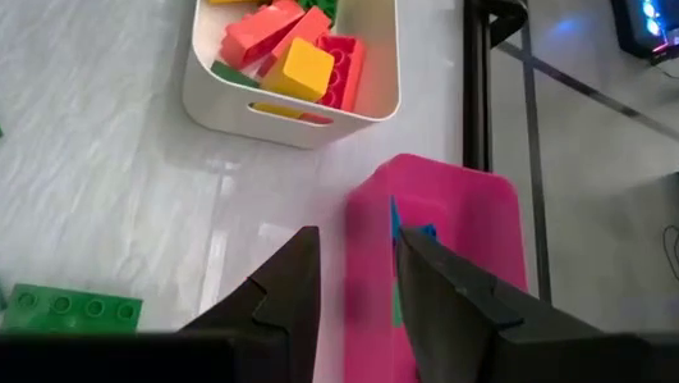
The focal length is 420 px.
### Compare the depth of point (36, 185) and the pink bin at (480, 224). Which is farther?
the pink bin at (480, 224)

### What is the depth value of point (284, 169)?
31.9 centimeters

### How much distance separates the camera from point (33, 191)?
23.2 centimeters

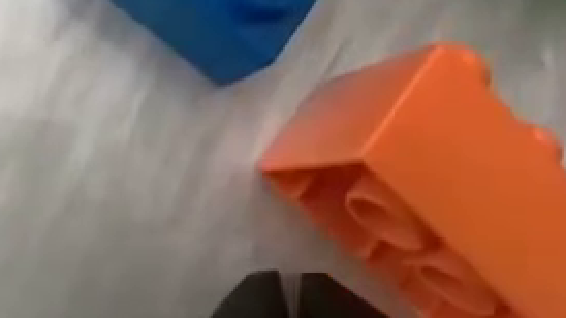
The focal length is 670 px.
### Compare the depth of the orange bar at (494, 244) and point (366, 62). Which is farther?
point (366, 62)

### What is the depth value of point (83, 62)?
9.8 centimeters

### How much distance separates the camera from point (238, 252)?
10.8 centimeters

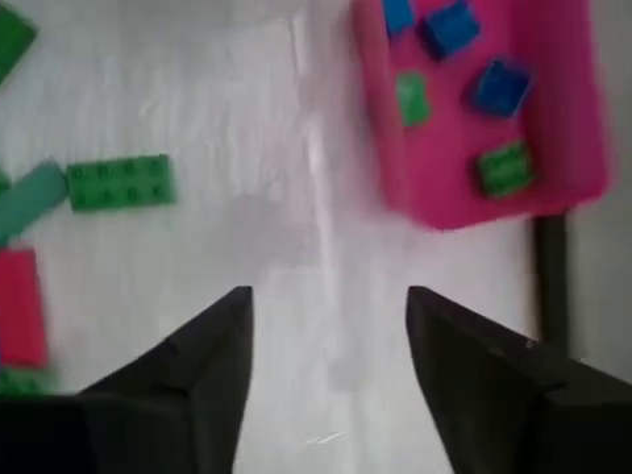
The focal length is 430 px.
### What is the depth value of the red bin at (556, 92)?
29.5 centimeters

### How much distance separates the camera from point (325, 169)?
30.8 centimeters

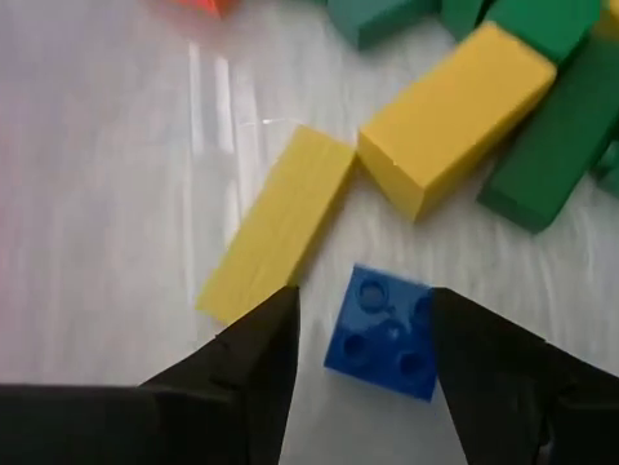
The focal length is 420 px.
### What is the depth value of point (600, 230)?
14.4 centimeters

### How much distance separates the camera from point (271, 212)?
14.2 centimeters

